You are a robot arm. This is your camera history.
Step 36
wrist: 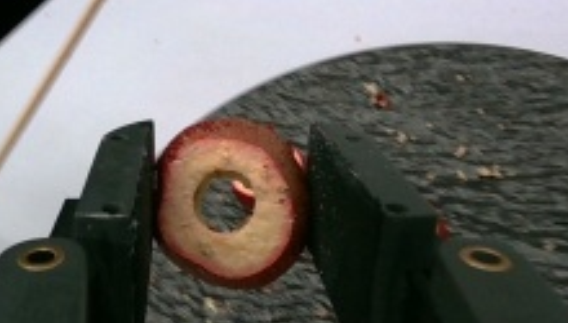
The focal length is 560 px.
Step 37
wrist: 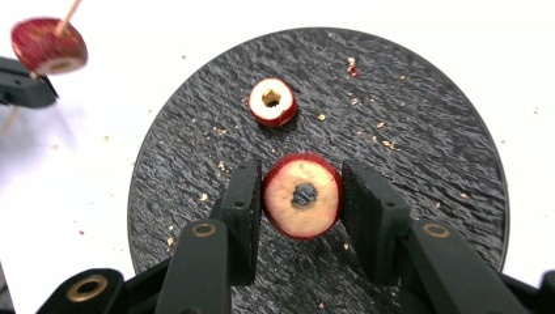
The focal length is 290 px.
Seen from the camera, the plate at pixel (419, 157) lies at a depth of 15.7 centimetres.
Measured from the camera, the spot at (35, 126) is 25.0 centimetres away.
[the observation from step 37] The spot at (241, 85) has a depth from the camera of 19.5 centimetres.
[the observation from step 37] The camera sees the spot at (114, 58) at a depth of 25.3 centimetres.
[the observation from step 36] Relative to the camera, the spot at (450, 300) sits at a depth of 6.9 centimetres.
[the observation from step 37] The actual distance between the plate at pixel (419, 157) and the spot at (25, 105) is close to 23.6 centimetres.
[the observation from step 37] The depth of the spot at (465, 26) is 18.7 centimetres.
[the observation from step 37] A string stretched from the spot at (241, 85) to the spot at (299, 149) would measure 6.1 centimetres.
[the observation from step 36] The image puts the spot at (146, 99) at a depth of 32.5 centimetres.
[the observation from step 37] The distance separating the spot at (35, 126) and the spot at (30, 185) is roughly 5.5 centimetres.
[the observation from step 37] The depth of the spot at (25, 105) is 17.3 centimetres.
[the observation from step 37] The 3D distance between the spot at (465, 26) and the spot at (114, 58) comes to 27.9 centimetres.
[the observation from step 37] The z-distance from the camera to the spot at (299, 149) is 17.8 centimetres.
